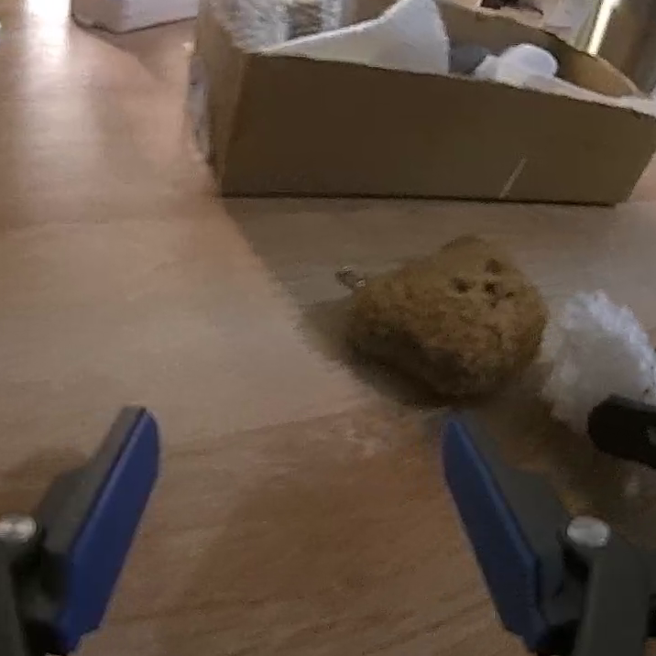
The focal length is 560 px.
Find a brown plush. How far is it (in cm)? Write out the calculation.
Position in the image: (454, 318)
Edge pixels: (419, 259), (479, 395)
Span in pixels = sqrt((479 - 419)^2 + (395 - 259)^2) = 149 px
Actual span: about 4.8 cm
Depth = focal length * actual span / span in pixels = 560 * 4.8 / 149 = 18.0 cm
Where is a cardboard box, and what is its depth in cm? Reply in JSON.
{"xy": [291, 124], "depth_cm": 20.7}
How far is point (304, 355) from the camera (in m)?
0.178
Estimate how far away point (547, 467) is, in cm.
16.2
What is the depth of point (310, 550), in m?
0.131
